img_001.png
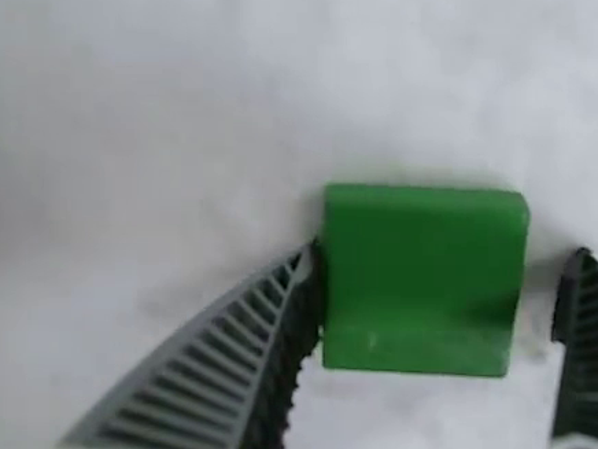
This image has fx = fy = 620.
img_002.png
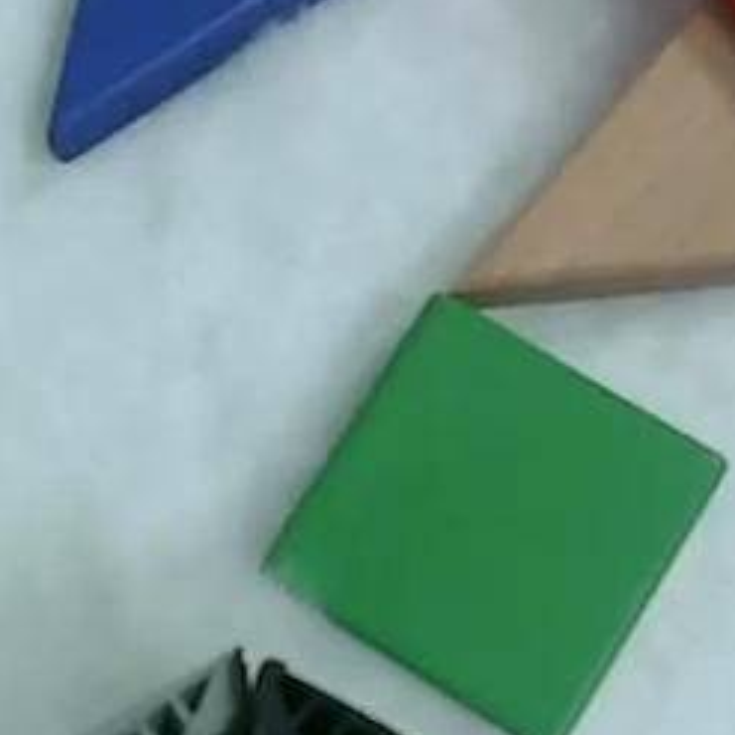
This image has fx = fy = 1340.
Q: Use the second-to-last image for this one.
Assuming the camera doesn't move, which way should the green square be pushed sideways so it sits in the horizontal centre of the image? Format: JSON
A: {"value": "left"}
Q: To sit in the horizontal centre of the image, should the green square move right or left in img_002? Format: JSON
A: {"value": "left"}
